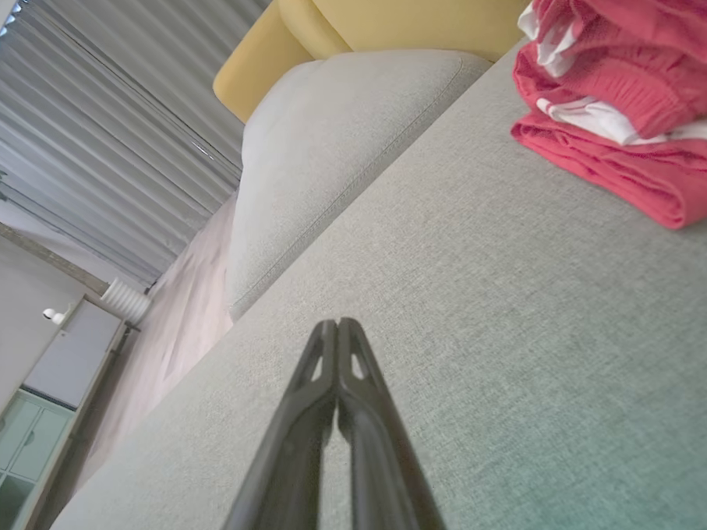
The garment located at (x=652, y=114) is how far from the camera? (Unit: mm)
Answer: Approximately 152 mm.
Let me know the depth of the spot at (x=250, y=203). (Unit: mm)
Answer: Around 802 mm.
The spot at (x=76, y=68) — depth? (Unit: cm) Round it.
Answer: Somewhere near 299 cm.
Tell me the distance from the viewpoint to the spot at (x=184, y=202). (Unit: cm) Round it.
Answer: About 359 cm from the camera.
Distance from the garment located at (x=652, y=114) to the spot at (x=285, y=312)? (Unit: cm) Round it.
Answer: It comes to 26 cm.
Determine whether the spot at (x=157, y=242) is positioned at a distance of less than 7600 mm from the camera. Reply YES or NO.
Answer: YES
